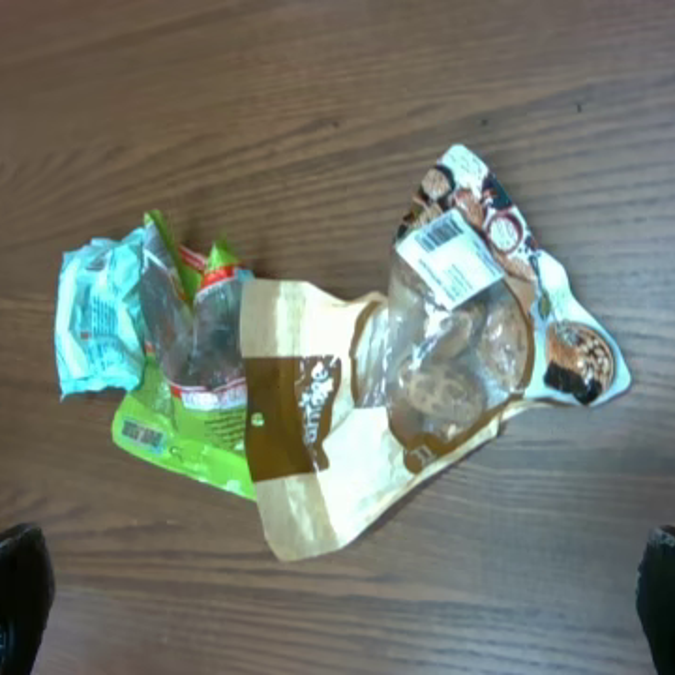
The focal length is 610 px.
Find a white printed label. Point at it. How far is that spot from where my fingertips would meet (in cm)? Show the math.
Where the fingertips would meet: at (339, 557), depth ~ 9.5 cm
White printed label: at (445, 252), depth ~ 31.4 cm
Ahead = object depth - fingertip depth = 31.4 - 9.5 = 21.9 cm
Right of the fingertips ~ 5.4 cm
Down from the fingertips ~ -7.7 cm
Straight-line distance = sqrt(ahead**2 + right**2 + down**2) = sqrt(21.9**2 + 5.4**2 + (-7.7)**2) = 23.8 cm
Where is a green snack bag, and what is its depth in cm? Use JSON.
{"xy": [182, 415], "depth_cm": 38.4}
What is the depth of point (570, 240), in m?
0.329
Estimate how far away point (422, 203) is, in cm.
33.2
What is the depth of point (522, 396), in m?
0.316
